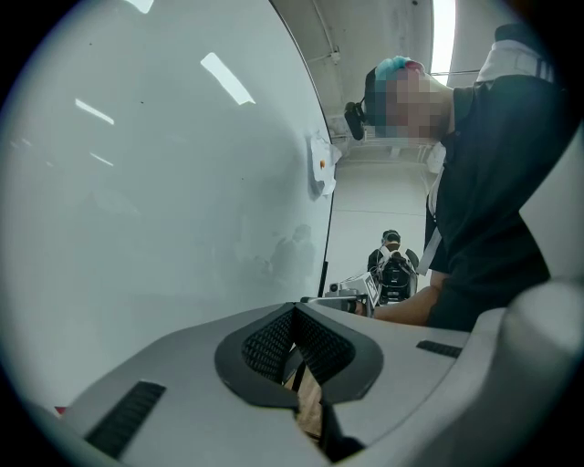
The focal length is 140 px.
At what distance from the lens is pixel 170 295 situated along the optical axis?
0.310 ft

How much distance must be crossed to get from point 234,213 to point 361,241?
6.643 feet

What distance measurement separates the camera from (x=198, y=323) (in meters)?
0.118

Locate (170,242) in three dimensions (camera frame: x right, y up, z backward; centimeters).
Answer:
(-10.6, -0.8, -9.6)

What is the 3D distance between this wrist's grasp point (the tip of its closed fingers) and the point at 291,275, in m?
0.213

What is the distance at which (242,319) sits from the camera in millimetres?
75

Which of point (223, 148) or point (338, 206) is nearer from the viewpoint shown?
point (223, 148)

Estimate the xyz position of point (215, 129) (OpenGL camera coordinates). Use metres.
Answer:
(-0.083, 0.113, -0.118)

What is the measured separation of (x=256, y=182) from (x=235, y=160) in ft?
0.148

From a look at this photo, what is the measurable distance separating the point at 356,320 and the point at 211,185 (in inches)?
6.77

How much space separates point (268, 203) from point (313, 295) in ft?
1.456

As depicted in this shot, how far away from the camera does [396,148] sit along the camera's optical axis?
68.29 inches

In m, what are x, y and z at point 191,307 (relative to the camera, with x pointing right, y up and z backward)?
(-0.104, -0.077, -0.112)

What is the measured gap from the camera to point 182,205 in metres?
0.104

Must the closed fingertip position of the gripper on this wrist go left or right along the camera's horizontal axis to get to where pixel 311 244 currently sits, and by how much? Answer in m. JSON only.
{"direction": "right", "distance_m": 0.053}

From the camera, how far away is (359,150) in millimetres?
2014

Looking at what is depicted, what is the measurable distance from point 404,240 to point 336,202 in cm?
119.8

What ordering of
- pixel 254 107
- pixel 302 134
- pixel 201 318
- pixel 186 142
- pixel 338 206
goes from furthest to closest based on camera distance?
pixel 338 206 → pixel 302 134 → pixel 254 107 → pixel 201 318 → pixel 186 142

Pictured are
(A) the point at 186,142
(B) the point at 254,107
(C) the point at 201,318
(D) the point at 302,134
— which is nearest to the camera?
(A) the point at 186,142

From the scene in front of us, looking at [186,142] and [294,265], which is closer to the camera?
[186,142]

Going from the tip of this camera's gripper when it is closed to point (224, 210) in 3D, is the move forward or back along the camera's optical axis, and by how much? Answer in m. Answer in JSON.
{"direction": "forward", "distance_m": 0.036}

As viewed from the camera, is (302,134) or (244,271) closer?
(244,271)

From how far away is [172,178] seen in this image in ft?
0.301

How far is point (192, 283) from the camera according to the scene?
0.116 metres

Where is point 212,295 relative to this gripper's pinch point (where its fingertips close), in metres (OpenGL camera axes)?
(-0.099, -0.017, -0.026)

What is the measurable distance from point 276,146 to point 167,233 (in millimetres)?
215

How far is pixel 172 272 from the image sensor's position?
0.098 m
